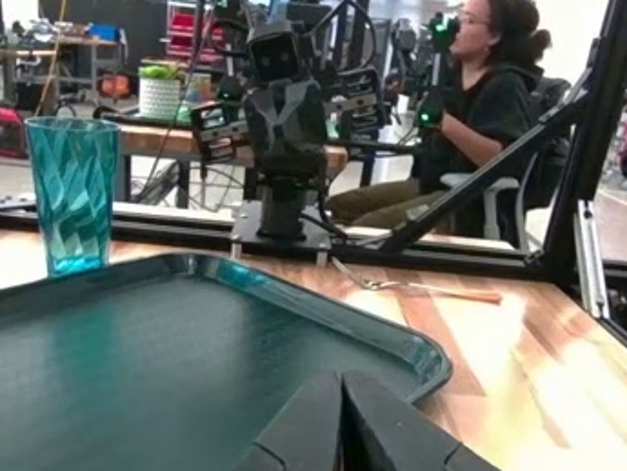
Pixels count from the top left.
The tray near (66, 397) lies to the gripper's left.
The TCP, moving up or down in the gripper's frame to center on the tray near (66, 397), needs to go 15 centimetres down.
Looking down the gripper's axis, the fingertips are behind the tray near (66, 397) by 27 centimetres.
